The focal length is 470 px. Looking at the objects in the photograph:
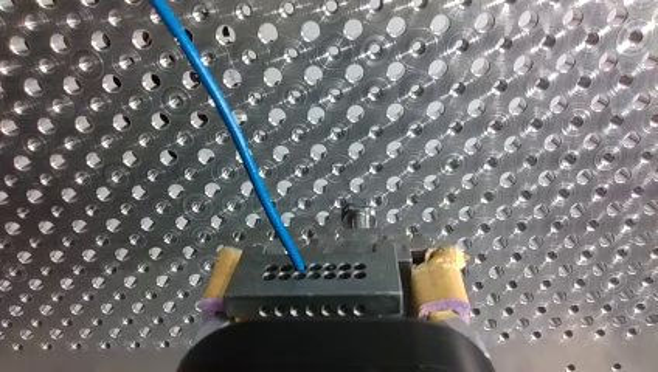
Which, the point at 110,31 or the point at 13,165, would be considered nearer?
the point at 110,31

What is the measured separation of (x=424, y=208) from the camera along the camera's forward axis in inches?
9.75

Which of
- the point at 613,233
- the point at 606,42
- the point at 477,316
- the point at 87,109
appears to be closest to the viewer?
the point at 606,42

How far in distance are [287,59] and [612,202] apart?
180 millimetres

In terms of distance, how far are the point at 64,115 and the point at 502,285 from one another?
0.817 feet

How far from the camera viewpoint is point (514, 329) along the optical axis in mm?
284

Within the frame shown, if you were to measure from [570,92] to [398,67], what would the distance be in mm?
81

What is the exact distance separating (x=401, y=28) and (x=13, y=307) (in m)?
0.276

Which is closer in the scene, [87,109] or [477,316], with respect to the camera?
[87,109]

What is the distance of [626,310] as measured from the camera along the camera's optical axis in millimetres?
274

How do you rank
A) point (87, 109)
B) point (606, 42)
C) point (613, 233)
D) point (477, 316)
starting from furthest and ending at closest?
point (477, 316), point (613, 233), point (87, 109), point (606, 42)

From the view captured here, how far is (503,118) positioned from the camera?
0.224 m

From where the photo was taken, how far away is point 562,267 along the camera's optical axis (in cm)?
26.3

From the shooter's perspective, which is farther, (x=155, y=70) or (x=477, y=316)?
(x=477, y=316)

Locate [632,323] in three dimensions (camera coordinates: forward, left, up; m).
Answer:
(0.278, -0.179, -0.074)

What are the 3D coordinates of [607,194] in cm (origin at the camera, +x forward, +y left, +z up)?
(24.1, -14.2, 0.2)

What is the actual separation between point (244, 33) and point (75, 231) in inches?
5.76

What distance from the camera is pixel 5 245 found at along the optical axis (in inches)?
10.38

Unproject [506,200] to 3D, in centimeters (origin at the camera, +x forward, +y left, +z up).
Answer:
(24.4, -9.2, -0.1)

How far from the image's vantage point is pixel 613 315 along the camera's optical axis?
27.6 cm

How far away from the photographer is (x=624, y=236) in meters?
0.252

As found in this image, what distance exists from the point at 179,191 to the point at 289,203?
0.058 m

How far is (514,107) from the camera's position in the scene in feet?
0.728
